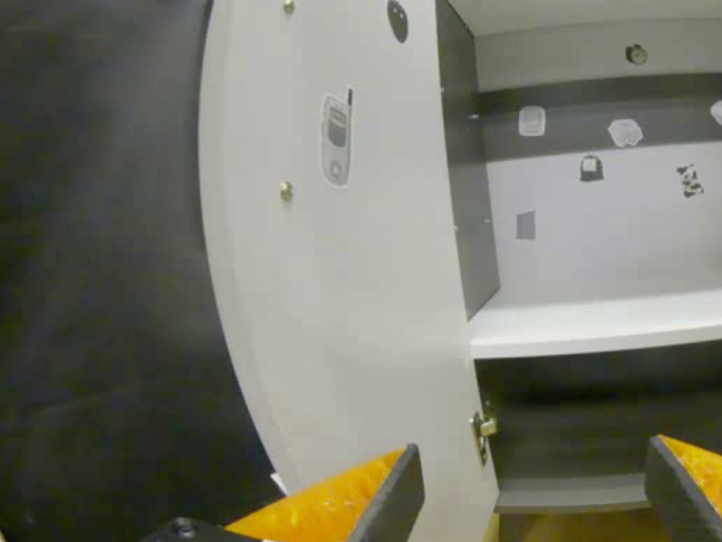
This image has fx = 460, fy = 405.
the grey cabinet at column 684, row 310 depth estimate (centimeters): 33.3
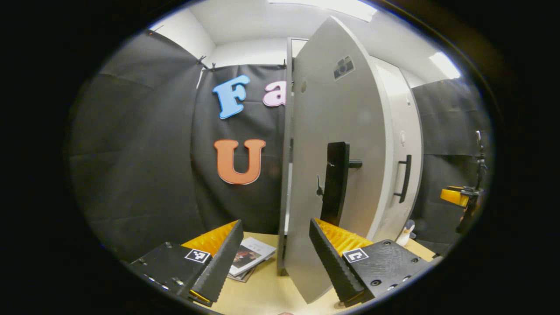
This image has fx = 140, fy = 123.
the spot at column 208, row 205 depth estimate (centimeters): 87.4
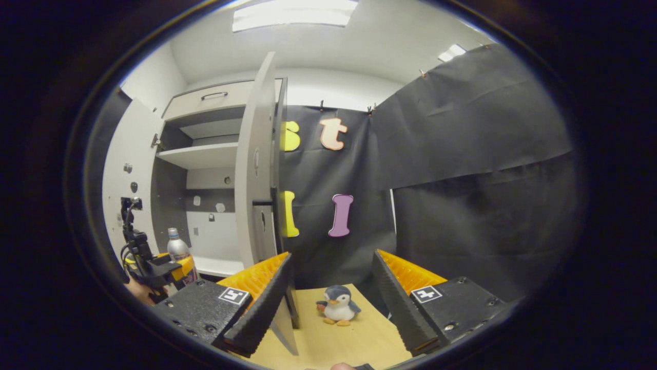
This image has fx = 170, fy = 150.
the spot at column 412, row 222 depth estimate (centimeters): 82.9
